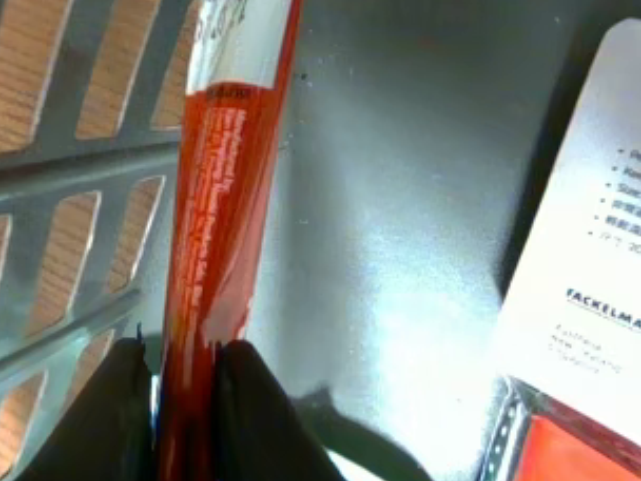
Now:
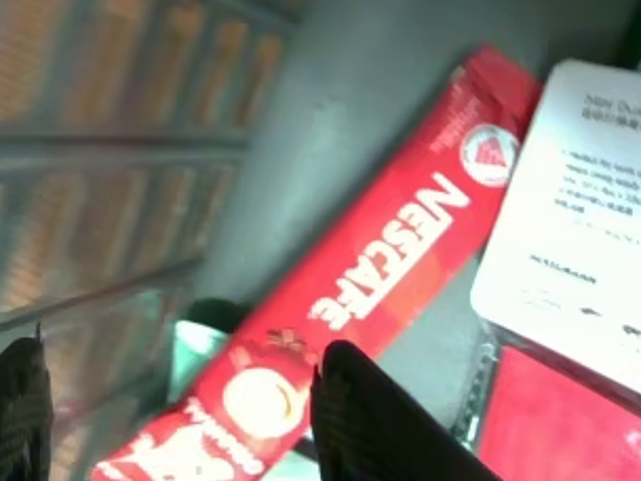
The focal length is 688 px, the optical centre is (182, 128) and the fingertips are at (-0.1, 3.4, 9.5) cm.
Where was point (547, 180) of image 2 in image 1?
[596, 190]
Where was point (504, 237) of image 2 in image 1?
[535, 267]
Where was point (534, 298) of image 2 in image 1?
[579, 353]
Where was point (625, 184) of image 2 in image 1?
out of view
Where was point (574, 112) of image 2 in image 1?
[637, 95]
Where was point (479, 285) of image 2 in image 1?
[502, 330]
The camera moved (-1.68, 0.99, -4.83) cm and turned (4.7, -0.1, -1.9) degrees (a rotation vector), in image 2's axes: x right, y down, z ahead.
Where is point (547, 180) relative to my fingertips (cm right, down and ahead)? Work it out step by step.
Match in image 1: (596, 190)
Lens distortion: small
With the camera's turn undone = (596, 190) rotated by (-4.7, 0.1, 1.9) degrees = (599, 262)
Shift in y = 262 - 180 = 82 px
Pixels from centre = 262 - 128 = 134 px
Depth = (focal length * move down - pixels from centre * move ahead) / shift = (688 * 0.99 - 134 * (-4.83)) / 82 = (681.12 - (-647.22)) / 82 = 1328.34 / 82 = 16.2 cm
Right of the camera = (x - centre x) * depth / focal length = (547 - 182) * 16.2 / 688 = 8.6 cm
Down from the camera = (y - centre y) * depth / focal length = (180 - 128) * 16.2 / 688 = 1.2 cm
From the fingertips = (right, down, depth) - fingertips = (8.6, 1.2, 16.2) - (-0.1, 3.4, 9.5) = (8.7, -2.2, 6.7) cm
If I closed now, would that point be between the fingertips? no
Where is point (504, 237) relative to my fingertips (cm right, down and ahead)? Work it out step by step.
Match in image 1: (535, 267)
Lens distortion: small
With the camera's turn undone = (535, 267) rotated by (-4.7, 0.1, 1.9) degrees = (538, 339)
Shift in y = 339 - 237 = 102 px
Pixels from centre = 339 - 128 = 211 px
Depth = (focal length * move down - pixels from centre * move ahead) / shift = (688 * 0.99 - 211 * (-4.83)) / 102 = (681.12 - (-1019.13)) / 102 = 1700.25 / 102 = 16.7 cm
Right of the camera = (x - centre x) * depth / focal length = (504 - 182) * 16.7 / 688 = 7.8 cm
Down from the camera = (y - centre y) * depth / focal length = (237 - 128) * 16.7 / 688 = 2.6 cm
From the fingertips = (right, down, depth) - fingertips = (7.8, 2.6, 16.7) - (-0.1, 3.4, 9.5) = (7.9, -0.8, 7.2) cm
If I closed now, would that point be between the fingertips? no
